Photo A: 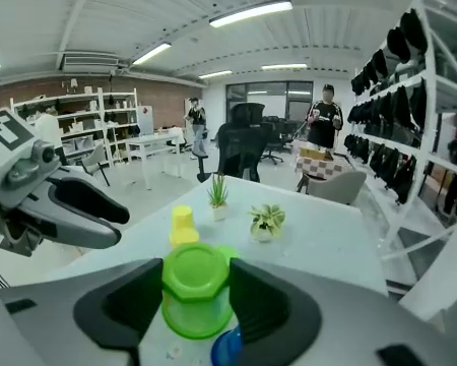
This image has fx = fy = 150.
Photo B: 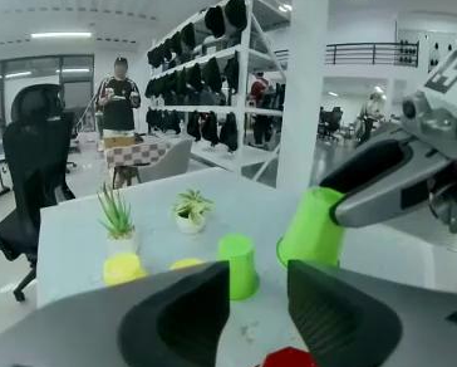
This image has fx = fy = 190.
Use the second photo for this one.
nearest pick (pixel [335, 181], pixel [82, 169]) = pixel [335, 181]
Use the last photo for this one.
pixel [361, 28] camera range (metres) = 4.04
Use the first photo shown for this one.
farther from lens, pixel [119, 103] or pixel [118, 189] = pixel [119, 103]
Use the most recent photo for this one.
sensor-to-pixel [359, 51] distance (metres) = 4.49
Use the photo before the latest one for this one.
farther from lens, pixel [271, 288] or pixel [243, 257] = pixel [243, 257]
